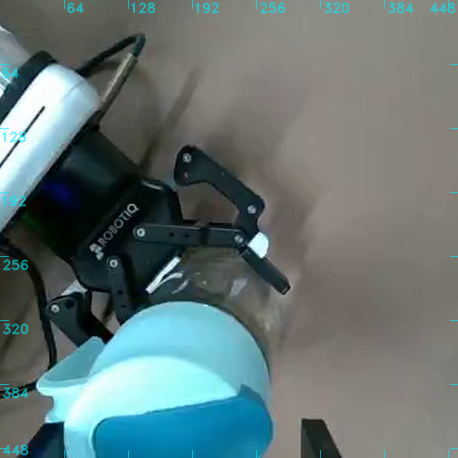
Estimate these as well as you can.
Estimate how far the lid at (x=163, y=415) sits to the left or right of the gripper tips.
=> 6 millimetres to the left
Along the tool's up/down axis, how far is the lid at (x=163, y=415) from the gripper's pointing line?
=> 16 millimetres up
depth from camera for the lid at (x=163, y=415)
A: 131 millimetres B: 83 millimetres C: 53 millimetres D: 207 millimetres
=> A
